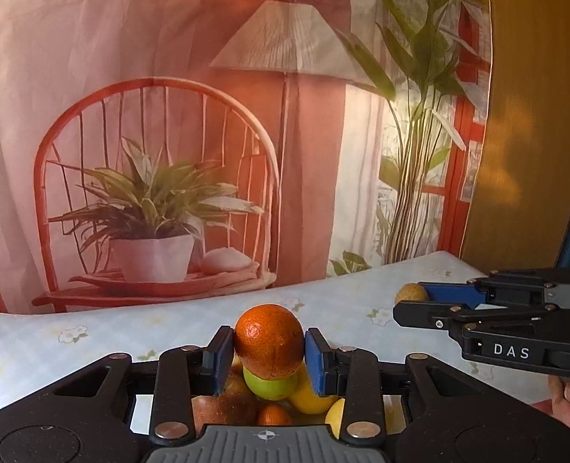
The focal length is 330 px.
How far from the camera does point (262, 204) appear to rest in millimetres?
507

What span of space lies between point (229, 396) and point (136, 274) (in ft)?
1.078

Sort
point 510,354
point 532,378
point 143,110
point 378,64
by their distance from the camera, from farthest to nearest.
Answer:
point 378,64
point 143,110
point 532,378
point 510,354

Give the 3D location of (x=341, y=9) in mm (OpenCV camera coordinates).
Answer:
(92, -345, 418)

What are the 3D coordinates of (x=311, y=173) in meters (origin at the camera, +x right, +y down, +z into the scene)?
(0.042, -0.093, 0.518)

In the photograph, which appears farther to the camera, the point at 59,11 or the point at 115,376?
the point at 59,11

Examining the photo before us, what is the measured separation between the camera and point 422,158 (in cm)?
58.2

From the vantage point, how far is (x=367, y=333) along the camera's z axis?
1.238 ft

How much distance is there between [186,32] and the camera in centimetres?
36.5

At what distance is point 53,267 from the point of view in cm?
42.9

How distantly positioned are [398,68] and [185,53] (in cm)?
35.0

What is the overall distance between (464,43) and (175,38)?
1.766 ft

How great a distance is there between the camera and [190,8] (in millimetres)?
351

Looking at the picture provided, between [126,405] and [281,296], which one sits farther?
[281,296]

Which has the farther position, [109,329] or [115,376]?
[109,329]

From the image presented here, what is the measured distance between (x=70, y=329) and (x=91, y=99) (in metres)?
0.305

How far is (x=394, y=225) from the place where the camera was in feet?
2.037

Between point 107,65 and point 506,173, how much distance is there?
2.579 feet

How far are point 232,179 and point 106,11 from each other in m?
0.313

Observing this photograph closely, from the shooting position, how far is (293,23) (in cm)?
40.6

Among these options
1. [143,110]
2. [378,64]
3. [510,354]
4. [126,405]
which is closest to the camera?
[126,405]

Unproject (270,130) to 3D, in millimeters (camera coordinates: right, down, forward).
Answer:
(-20, -149, 465)

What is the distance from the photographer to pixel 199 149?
44.0cm
